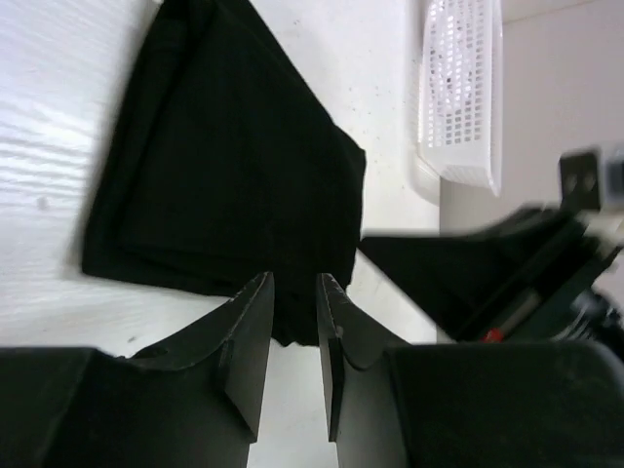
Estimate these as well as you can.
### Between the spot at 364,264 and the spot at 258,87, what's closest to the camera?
Of the two, the spot at 364,264 and the spot at 258,87, the one nearest the camera is the spot at 258,87.

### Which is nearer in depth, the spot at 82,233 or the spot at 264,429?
Comparing the spot at 82,233 and the spot at 264,429, the smaller distance from the camera belongs to the spot at 82,233.

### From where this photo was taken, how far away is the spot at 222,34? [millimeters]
The camera's distance to the spot at 222,34 comes out to 200 millimeters.

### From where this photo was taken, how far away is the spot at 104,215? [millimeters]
The camera is separated from the spot at 104,215 by 163 millimeters.

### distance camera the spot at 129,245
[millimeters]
Relative to the camera, the spot at 129,245 sits at a depth of 169 millimeters.

